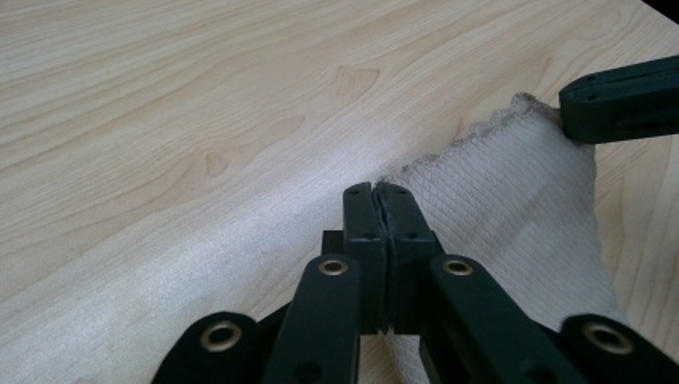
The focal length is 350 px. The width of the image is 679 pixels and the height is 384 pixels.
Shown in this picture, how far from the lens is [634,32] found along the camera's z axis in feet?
1.02

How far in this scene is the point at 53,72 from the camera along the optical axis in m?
0.20

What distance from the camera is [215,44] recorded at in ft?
0.74

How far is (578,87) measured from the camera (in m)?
0.14

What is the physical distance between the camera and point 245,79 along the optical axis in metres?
0.21

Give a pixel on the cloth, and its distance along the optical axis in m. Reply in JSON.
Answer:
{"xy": [511, 184], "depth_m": 0.123}

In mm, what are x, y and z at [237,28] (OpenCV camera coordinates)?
(-69, -111, 234)

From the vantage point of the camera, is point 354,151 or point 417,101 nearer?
point 354,151

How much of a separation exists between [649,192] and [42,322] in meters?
0.34

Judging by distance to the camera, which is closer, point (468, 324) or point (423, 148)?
point (468, 324)

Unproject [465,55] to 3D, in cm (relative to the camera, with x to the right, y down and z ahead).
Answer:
(9.4, -10.3, 25.9)

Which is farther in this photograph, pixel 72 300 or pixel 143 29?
pixel 143 29

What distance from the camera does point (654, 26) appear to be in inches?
12.64

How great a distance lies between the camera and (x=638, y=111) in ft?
0.41

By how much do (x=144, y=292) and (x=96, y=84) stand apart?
0.413ft

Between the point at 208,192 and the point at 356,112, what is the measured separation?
0.328ft

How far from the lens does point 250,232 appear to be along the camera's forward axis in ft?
0.56

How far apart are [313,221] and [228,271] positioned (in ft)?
0.15
